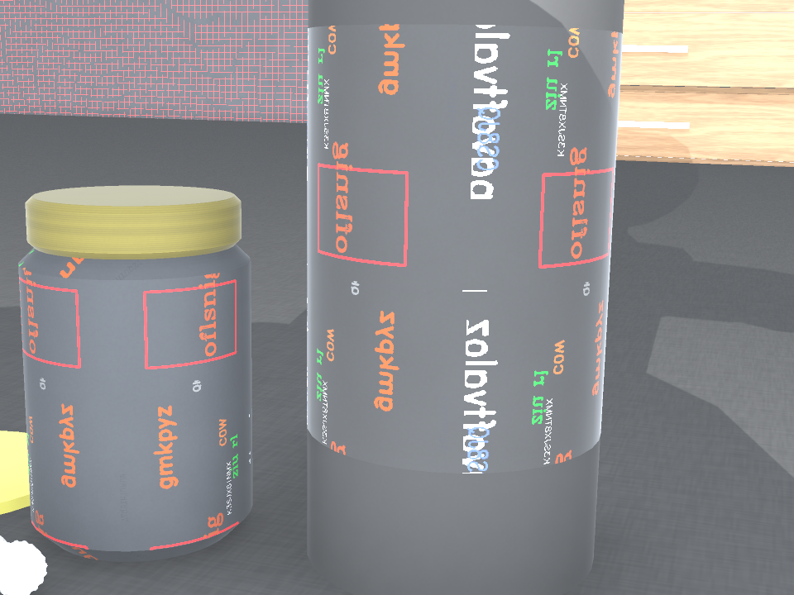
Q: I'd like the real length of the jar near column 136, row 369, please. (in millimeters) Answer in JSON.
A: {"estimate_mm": 114}
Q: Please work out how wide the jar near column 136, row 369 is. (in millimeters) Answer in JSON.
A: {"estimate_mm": 66}
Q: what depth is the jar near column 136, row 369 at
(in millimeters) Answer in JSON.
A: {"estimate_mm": 311}
